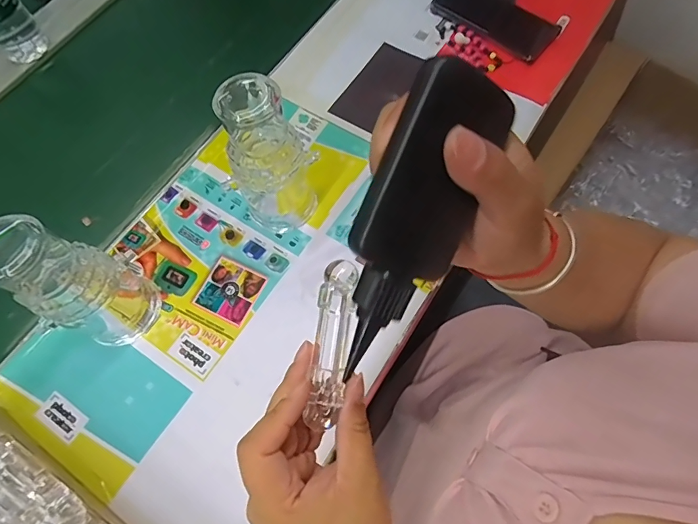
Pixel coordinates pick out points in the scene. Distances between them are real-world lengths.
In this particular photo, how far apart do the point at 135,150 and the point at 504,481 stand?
57.7cm

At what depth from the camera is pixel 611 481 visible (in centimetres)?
23.0

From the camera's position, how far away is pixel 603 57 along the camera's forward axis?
737 millimetres

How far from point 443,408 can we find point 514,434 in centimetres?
17.1

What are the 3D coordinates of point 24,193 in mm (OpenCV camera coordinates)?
(-421, -88, 562)

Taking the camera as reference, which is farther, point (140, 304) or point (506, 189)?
point (140, 304)

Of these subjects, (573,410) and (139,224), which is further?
(139,224)

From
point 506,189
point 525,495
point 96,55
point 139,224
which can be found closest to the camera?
point 506,189

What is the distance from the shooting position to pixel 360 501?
0.755 ft

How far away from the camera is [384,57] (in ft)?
1.913

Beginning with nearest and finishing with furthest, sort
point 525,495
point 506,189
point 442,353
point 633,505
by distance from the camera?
point 506,189 → point 633,505 → point 525,495 → point 442,353

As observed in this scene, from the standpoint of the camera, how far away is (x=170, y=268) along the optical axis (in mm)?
480

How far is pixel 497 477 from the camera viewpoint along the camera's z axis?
281mm

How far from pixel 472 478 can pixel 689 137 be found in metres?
0.774

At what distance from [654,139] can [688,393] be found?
72.5cm

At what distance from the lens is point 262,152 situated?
38.6 centimetres

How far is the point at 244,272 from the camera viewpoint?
0.474 metres

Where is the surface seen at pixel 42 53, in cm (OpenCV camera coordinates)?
(-44.3, -30.1, 62.7)

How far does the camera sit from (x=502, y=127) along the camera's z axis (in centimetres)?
20.1

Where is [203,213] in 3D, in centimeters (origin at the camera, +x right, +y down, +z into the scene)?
(-16.9, -5.6, 50.4)

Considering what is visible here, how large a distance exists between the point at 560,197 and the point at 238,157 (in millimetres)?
604

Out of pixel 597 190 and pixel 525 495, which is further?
pixel 597 190

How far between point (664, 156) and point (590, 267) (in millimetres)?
622
